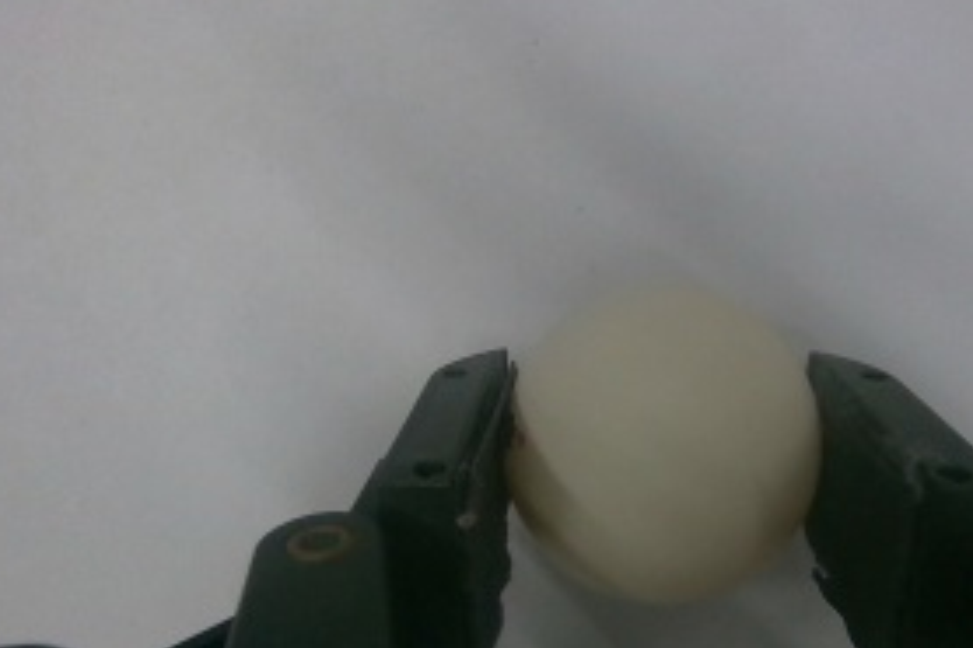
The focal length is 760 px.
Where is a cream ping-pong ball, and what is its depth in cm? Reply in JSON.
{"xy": [659, 467], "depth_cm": 8.0}
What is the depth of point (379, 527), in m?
0.07
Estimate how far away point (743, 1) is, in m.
0.14
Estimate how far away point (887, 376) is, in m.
0.09
